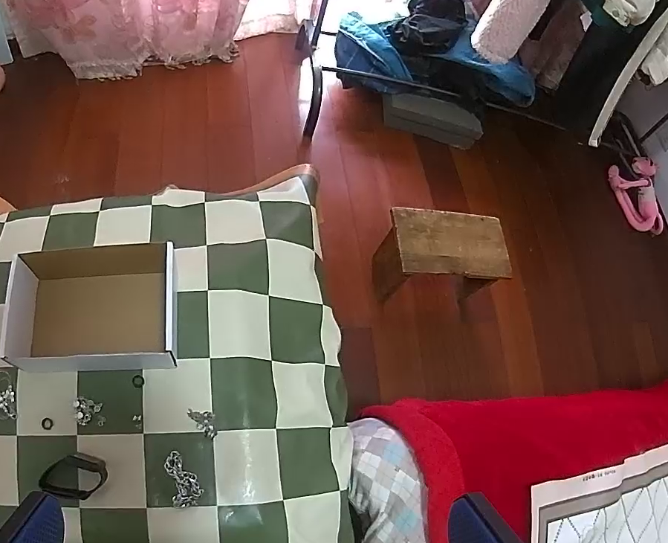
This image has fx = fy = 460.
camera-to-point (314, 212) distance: 26.1 inches
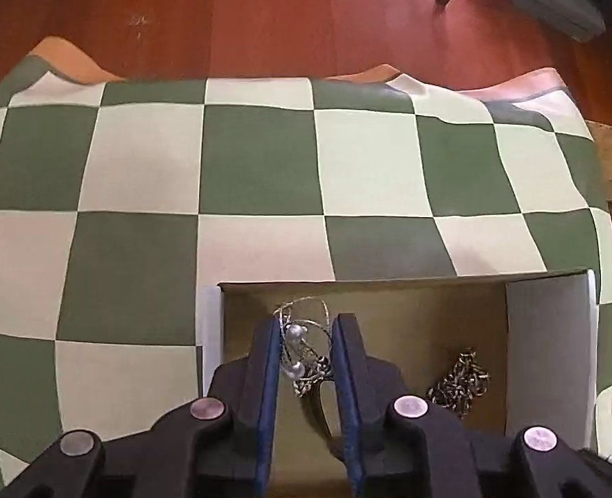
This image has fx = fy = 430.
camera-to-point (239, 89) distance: 10.9 inches
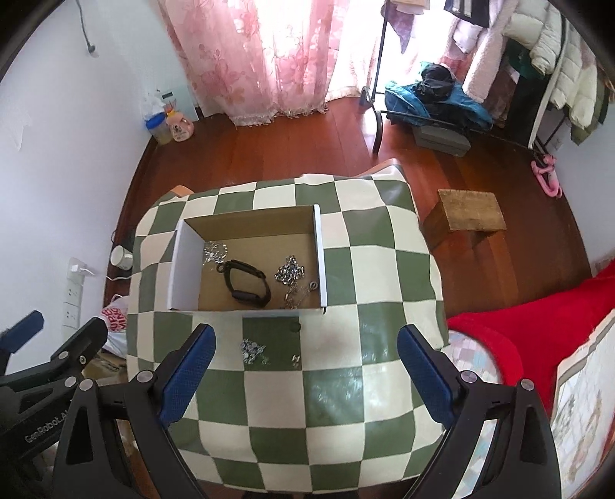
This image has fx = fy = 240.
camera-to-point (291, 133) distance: 42.2 inches
